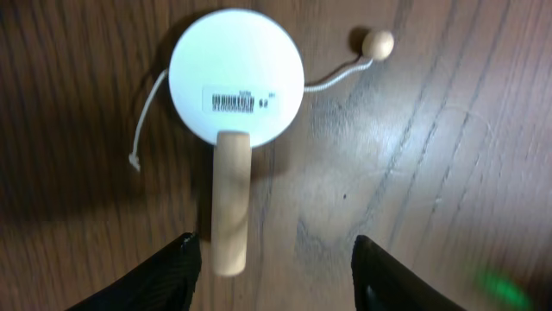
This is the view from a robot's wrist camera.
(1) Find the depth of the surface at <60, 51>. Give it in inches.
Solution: About 3.9 inches
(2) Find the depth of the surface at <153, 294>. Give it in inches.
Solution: About 2.5 inches
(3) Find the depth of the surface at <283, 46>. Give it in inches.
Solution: About 4.1 inches
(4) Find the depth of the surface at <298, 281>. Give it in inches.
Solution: About 5.9 inches
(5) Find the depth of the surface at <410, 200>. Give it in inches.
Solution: About 5.8 inches
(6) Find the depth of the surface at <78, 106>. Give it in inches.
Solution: About 4.2 inches
